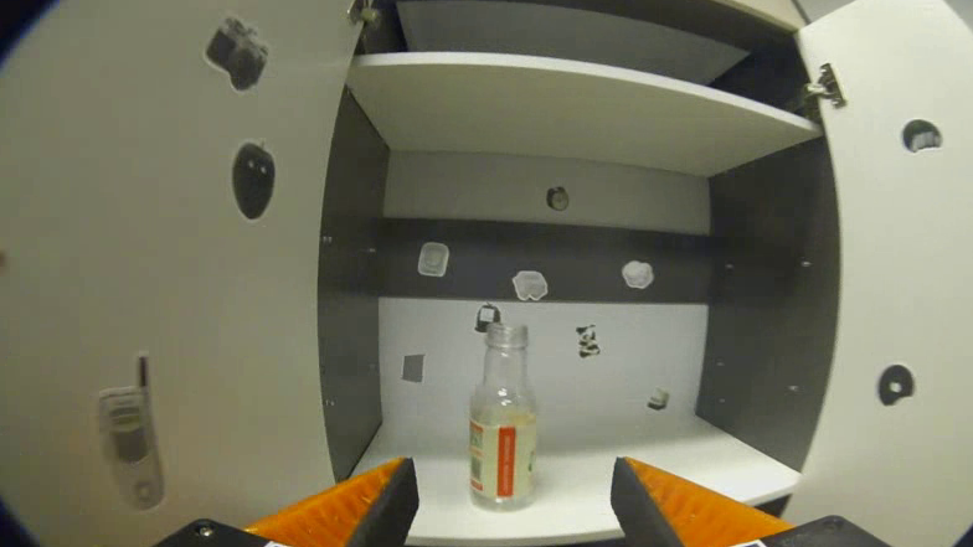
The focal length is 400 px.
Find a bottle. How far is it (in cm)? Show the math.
Position in the image: (502, 396)
Edge pixels: (470, 416), (536, 416)
Size in pixels = 536 − 470 = 66 px
Actual size ≈ 5.6 cm
Depth = focal length × actual size ÷ size in pixels = 400 × 5.6 ÷ 66 = 33.9 cm
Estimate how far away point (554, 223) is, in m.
0.525
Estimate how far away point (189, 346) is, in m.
0.107
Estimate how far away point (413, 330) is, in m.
0.502
